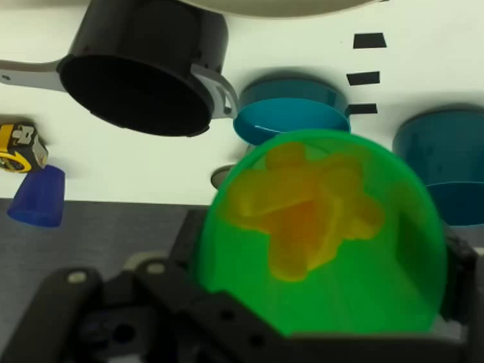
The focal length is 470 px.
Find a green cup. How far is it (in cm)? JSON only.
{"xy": [351, 275], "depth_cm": 16.1}
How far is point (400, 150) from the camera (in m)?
0.467
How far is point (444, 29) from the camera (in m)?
0.352
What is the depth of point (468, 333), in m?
0.086
